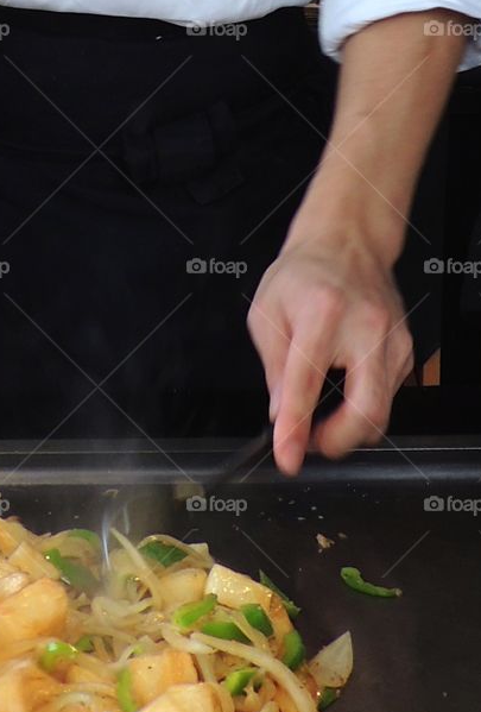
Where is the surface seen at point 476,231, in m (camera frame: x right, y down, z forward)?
(0.65, -0.35, 4.28)

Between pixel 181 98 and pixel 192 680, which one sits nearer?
pixel 192 680

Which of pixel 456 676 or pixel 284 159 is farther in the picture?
pixel 284 159

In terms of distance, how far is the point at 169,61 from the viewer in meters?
1.60

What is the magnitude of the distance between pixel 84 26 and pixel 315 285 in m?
0.56

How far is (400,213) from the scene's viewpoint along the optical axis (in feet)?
4.41

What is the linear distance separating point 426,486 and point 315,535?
0.16m

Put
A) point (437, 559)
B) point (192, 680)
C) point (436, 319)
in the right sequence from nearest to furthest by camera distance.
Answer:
point (192, 680) → point (437, 559) → point (436, 319)

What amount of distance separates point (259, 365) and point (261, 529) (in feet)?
0.96

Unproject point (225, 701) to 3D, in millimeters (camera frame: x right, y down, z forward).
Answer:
(-12, 253, 1162)

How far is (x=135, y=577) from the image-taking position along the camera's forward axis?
1.36 m

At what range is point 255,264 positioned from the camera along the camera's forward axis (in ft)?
5.68

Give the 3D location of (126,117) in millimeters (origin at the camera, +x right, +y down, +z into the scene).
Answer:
(-121, -254, 1617)

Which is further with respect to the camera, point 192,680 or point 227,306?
point 227,306

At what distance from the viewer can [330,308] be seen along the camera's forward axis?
1146 mm

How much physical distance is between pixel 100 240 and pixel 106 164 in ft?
0.30

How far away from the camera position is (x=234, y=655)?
1.22 meters

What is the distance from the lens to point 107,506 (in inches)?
60.2

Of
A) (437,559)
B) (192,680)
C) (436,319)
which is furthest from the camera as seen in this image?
(436,319)

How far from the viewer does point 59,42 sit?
62.5 inches

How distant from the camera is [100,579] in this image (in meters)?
1.36

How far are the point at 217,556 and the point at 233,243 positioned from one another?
0.39 meters

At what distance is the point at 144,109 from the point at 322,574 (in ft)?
1.70
